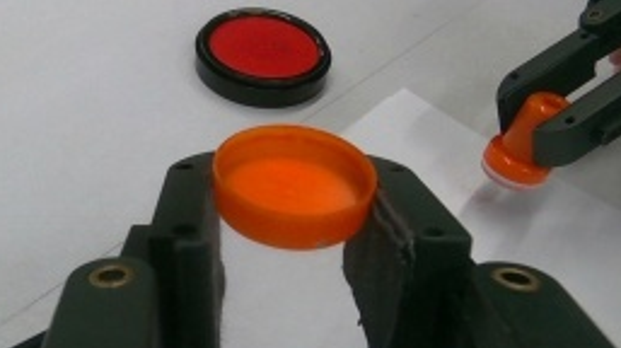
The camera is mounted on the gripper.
**Question:** What's the minimum gripper opening that fits around the round orange cap? Reply in plain English.
**Answer:** The true width of the round orange cap is 3.2 cm.

**Question:** distance camera the stamp
Reply in plain English.
**Answer:** The stamp sits 19.9 cm from the camera.

